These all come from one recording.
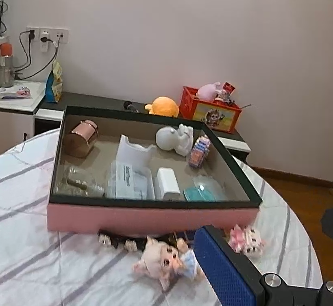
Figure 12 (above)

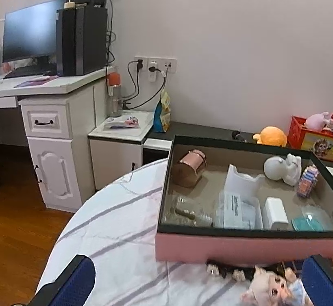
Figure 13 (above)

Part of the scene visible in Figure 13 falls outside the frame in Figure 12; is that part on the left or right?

Left

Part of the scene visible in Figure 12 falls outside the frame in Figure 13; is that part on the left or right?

Right

